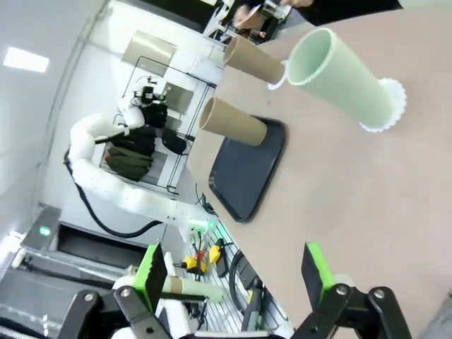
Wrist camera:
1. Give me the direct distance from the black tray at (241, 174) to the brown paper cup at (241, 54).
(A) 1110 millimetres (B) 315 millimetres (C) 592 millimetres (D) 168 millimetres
(B)
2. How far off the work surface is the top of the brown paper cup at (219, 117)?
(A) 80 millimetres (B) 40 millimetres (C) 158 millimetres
(C)
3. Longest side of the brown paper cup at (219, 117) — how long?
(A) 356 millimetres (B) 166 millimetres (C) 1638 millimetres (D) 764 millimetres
(B)
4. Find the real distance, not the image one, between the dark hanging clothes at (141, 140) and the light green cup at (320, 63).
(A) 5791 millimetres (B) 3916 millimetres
(B)
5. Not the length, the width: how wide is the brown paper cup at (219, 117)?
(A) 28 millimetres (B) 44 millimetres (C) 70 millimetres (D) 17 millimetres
(C)
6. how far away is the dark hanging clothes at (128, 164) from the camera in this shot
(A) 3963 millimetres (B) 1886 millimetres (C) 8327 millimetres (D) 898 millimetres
(A)
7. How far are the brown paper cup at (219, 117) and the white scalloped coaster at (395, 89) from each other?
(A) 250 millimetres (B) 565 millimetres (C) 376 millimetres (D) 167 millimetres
(C)
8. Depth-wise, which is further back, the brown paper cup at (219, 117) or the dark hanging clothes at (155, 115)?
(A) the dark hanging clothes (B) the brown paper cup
(A)
